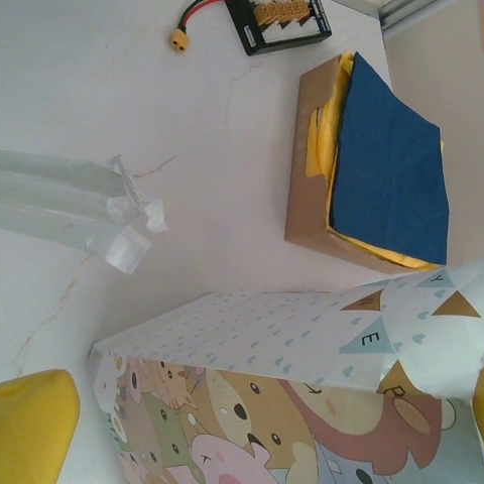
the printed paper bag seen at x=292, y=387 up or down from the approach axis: down
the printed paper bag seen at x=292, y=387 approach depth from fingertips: 26 millimeters
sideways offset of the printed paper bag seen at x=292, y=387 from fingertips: right: 6 millimeters
